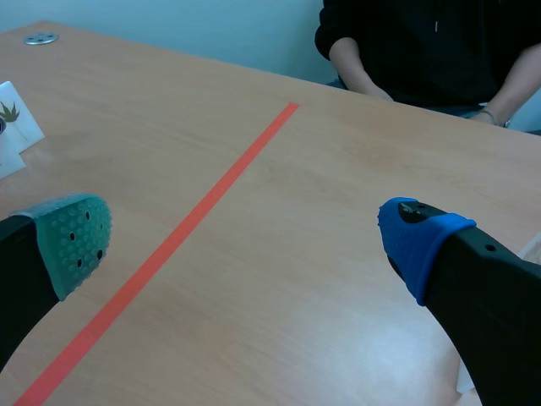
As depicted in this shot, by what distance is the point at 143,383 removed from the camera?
0.936ft

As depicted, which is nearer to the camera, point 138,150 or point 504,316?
point 504,316

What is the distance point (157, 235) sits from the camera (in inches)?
15.63

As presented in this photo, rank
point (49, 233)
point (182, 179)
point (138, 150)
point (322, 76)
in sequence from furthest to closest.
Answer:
1. point (322, 76)
2. point (138, 150)
3. point (182, 179)
4. point (49, 233)

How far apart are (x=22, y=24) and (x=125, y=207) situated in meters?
0.913

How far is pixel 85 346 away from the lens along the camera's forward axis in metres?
0.305

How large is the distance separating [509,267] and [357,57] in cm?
85.0

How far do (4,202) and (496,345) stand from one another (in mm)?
539

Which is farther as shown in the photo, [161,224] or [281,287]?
[161,224]

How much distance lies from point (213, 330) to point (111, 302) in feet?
0.366

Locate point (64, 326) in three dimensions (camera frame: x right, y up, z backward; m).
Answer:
(-0.205, -0.122, -0.317)

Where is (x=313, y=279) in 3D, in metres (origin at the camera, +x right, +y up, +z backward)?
(0.041, -0.085, -0.361)

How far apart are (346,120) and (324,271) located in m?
0.313

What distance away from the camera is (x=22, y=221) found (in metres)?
0.083

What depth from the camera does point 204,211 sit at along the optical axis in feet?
1.396

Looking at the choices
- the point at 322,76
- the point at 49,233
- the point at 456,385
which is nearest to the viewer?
the point at 49,233

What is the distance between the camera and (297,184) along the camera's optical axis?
464 mm

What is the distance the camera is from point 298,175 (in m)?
0.477

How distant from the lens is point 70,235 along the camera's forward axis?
9.7cm

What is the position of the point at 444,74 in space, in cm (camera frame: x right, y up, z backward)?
(38.0, 28.5, -73.8)

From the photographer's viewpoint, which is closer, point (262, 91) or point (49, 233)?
point (49, 233)

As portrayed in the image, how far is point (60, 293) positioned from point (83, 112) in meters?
0.590

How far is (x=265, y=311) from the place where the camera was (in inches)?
13.17
